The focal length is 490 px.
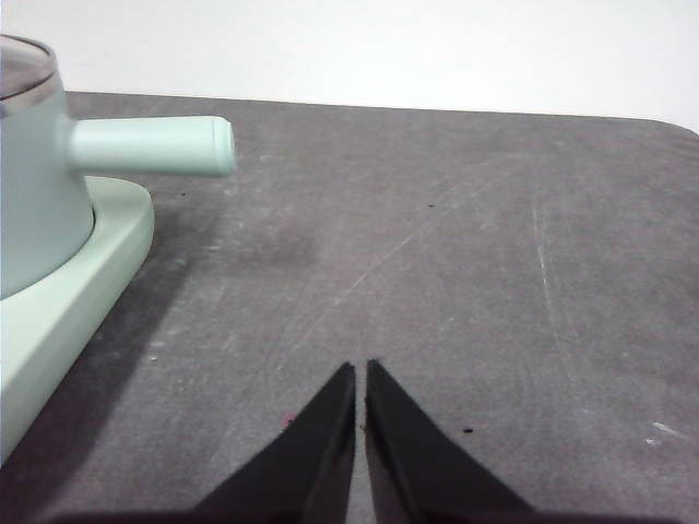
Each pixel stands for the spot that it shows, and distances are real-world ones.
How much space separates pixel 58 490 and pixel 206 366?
8.8 centimetres

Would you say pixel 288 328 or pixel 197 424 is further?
pixel 288 328

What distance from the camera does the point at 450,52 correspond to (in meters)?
0.652

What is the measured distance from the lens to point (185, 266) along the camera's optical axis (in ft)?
1.162

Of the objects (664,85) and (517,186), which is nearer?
(517,186)

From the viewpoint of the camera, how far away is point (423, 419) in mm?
91

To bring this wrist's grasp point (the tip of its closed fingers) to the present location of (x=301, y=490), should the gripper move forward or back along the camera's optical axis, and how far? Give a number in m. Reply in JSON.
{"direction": "back", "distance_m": 0.053}

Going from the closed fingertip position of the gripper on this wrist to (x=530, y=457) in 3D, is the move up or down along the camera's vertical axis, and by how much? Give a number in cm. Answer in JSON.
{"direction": "down", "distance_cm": 6.6}

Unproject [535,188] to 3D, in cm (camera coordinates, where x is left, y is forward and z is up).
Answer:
(-17.6, 49.1, 7.2)

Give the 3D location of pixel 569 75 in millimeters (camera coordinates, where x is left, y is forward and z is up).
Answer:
(-283, 664, 248)

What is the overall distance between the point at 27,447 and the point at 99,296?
7.7 cm

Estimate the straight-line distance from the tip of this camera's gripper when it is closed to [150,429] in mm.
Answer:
166

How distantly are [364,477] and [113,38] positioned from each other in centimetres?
66.5

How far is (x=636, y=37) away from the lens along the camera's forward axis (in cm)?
63.7

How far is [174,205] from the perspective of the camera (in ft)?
1.402

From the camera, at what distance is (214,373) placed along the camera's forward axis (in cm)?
27.4

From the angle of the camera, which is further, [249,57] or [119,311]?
[249,57]

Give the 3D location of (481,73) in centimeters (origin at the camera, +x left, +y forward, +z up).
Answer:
(-16.5, 66.5, 25.2)

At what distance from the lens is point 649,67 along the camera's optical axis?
2.150 ft

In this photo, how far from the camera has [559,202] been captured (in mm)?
468

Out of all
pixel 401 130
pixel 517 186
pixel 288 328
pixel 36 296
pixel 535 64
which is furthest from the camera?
pixel 535 64

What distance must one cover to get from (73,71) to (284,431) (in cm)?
75.4

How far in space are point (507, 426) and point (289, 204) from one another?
10.53 inches

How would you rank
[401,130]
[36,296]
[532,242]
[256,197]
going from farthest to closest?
[401,130]
[256,197]
[532,242]
[36,296]

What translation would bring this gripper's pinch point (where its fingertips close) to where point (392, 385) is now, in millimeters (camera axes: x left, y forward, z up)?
(-6, -16, 2)

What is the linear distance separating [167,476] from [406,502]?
188mm

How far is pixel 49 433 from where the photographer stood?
23.7cm
